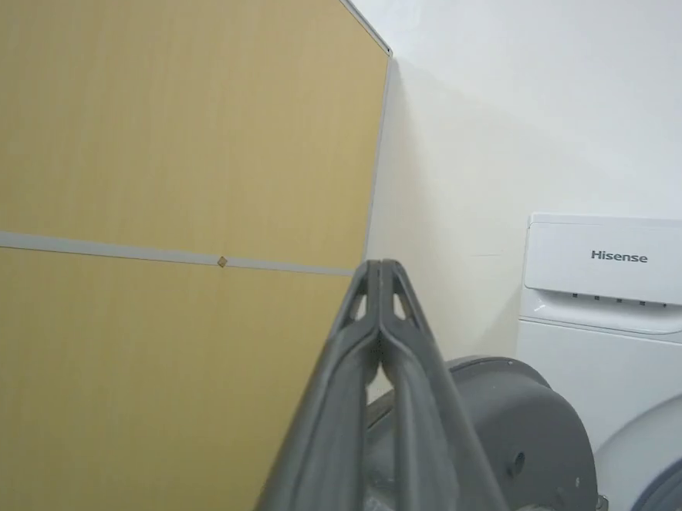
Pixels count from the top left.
> Find the distance between the surface at <222, 440> and the camera. In centimeters, please. Answer in JSON.
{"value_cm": 77.5}
> Find the distance between the yellow wood panel at <127, 136> and the camera. In centimeters, please. Answer in JSON.
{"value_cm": 55.3}
> Find the distance between the surface at <484, 198> and the camera. In centimeters, please. Answer in JSON.
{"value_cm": 93.1}
> Find the distance between the surface at <472, 196> and the camera. In centimeters, please. Answer in JSON.
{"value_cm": 94.8}
> Find the distance between the surface at <91, 388> and the camera. In centimeters, please. Answer in JSON.
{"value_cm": 56.4}
